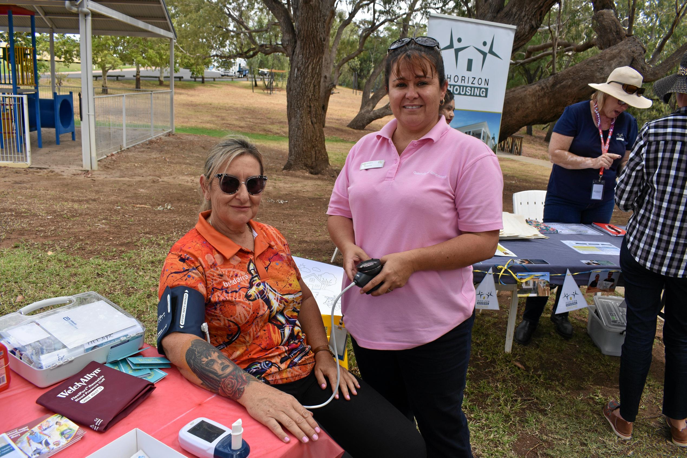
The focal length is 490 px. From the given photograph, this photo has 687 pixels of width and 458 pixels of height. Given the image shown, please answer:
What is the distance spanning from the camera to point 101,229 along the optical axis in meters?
6.39

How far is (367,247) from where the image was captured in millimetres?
2107

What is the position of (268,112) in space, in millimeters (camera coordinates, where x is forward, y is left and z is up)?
(28344, 4312, 6681)

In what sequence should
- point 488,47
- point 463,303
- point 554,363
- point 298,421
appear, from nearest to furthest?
point 298,421 < point 463,303 < point 554,363 < point 488,47

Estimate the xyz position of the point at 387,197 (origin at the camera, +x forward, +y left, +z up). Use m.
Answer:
(1.96, -0.18, 0.12)

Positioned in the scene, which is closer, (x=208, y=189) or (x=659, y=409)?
(x=208, y=189)

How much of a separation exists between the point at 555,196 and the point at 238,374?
359cm

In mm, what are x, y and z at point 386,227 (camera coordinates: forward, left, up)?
(1994, -174, 4)

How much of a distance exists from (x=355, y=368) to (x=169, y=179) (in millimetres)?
7465

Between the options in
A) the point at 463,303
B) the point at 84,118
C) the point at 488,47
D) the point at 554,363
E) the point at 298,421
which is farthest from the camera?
the point at 84,118

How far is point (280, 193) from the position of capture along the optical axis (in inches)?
372

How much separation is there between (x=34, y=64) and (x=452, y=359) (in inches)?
529

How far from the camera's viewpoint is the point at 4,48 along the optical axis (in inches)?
471

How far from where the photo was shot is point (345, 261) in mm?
2102

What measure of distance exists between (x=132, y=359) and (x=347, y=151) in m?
15.1

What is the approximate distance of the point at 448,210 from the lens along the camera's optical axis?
1923mm

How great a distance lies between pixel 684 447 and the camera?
3.06m

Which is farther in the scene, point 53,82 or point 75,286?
point 53,82

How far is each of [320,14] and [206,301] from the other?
9.47m

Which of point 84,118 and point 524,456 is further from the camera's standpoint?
point 84,118

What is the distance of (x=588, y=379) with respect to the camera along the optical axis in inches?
150

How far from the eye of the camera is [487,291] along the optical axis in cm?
334

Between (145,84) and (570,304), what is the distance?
40261 millimetres
